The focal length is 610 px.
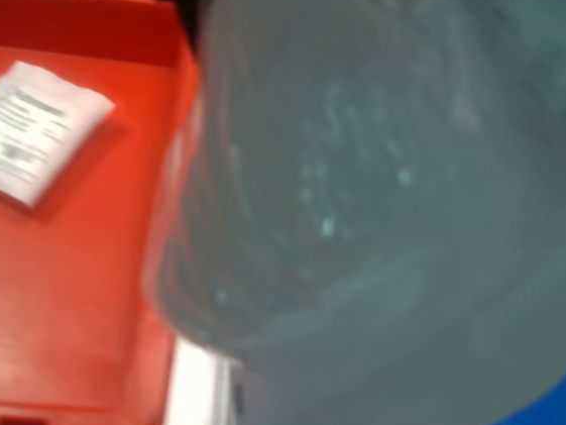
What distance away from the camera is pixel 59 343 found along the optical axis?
359 millimetres

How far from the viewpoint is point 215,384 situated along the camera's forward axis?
36.3 centimetres

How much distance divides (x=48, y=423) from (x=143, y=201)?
17.1cm

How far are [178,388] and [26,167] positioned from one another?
160 mm

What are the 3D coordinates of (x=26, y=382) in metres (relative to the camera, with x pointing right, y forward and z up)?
(-0.141, 0.347, -0.093)

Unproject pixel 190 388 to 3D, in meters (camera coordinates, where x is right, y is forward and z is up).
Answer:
(-0.053, 0.359, -0.101)

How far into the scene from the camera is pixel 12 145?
38.2 centimetres

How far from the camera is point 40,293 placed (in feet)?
1.216

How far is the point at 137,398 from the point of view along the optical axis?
0.275 m

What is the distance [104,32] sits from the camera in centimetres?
43.5

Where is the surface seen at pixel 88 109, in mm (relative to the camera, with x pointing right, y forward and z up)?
(-126, 402, 67)

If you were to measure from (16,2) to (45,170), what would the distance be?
0.123 metres

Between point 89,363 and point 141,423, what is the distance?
0.328ft

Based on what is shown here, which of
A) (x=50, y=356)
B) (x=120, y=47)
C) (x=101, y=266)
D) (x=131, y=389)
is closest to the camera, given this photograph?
(x=131, y=389)

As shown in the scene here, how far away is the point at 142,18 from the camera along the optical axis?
42.3cm

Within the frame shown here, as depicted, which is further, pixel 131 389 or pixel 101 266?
pixel 101 266

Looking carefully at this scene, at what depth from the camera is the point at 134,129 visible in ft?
1.422

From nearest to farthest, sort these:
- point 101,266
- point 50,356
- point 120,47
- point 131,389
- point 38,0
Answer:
point 131,389
point 50,356
point 101,266
point 38,0
point 120,47

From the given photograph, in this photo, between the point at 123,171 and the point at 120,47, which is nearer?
the point at 123,171

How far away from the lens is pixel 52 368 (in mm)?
353

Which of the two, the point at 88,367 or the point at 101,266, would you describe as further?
the point at 101,266

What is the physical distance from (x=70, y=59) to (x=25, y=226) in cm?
13.7

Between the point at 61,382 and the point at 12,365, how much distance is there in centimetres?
2.8
